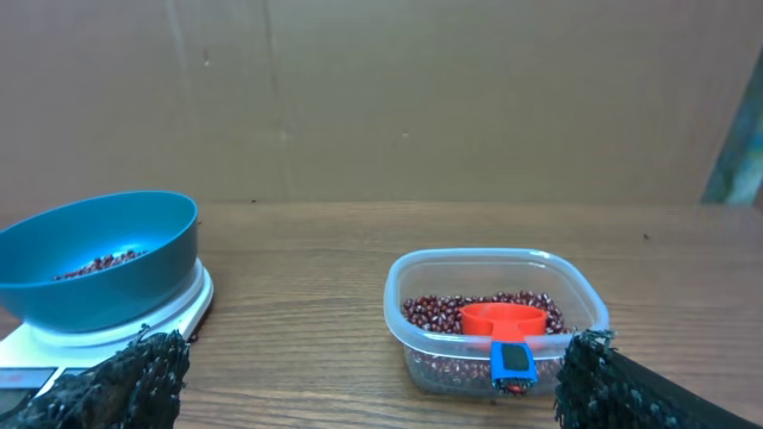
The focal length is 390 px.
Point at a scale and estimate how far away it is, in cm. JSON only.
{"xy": [43, 353], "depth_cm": 31.6}
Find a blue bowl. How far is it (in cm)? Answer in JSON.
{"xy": [141, 221], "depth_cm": 41.8}
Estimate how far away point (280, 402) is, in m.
0.30
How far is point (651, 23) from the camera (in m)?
0.51
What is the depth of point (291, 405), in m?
0.29
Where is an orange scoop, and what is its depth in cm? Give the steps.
Position in the image: (491, 322)
Edges: (462, 319), (545, 325)
Size in pixels = sqrt((545 - 462)**2 + (325 - 319)**2) = 83 px
True size ~ 6.0 cm
Depth = focal length * true size / size in pixels = 390 * 6.0 / 83 = 28.2 cm
